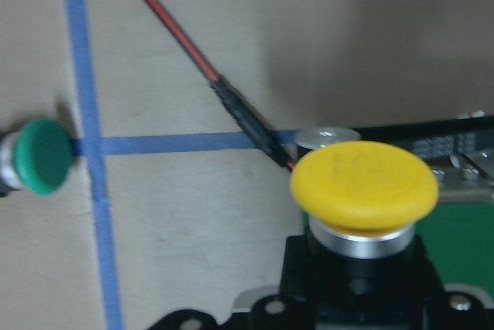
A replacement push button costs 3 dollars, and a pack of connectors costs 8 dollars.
Give me the depth of the yellow button at (363, 186). Tell me briefly.
Answer: Roughly 134 mm from the viewpoint.
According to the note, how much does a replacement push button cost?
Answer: 3 dollars
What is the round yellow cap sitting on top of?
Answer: A silver metallic ring
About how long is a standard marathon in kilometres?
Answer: About 42 kilometres
Can I get the width of the yellow button at (363, 186)? Tell me briefly.
Answer: roughly 44 mm
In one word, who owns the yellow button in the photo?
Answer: Can't tell; the photo doesn't show who owns it.
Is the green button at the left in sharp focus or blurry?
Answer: The green button looks blurry.
